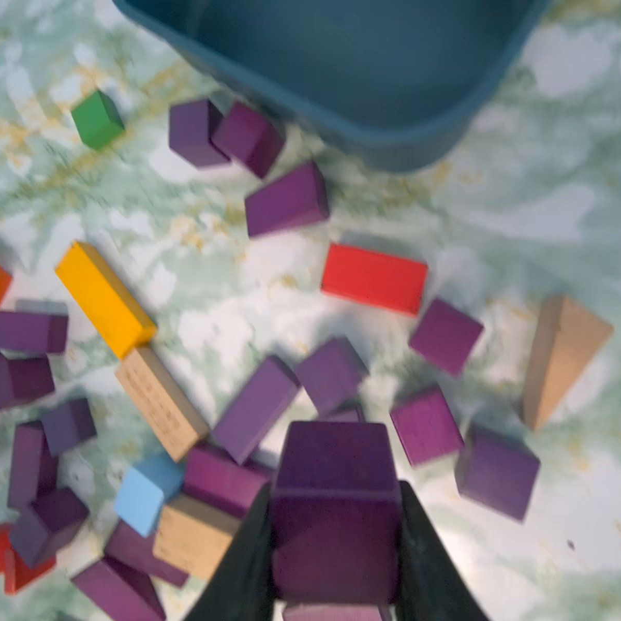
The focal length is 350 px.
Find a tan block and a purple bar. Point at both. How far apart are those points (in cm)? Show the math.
Tan block: at (171, 415), depth ≈ 22.7 cm
Purple bar: at (270, 389), depth ≈ 21.4 cm
Difference across the image ≈ 7.1 cm
Depth difference = 22.7 − 21.4 = 1.3 cm
Straight-line distance = √(difference across the image² + depth difference²) = √(7.1² + 1.3²) = 7.2 cm
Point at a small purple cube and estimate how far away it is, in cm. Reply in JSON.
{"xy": [247, 136], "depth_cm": 21.4}
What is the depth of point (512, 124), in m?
0.207
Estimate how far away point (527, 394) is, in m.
0.188
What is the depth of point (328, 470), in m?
0.079
